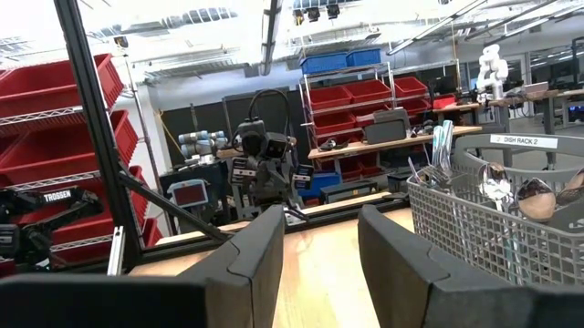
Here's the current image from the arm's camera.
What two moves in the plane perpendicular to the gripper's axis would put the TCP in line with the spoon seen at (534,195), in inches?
Right: 9.4 inches, down: 3.1 inches.

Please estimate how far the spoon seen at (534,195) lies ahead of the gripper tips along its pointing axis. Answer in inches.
Approximately 7.0 inches.

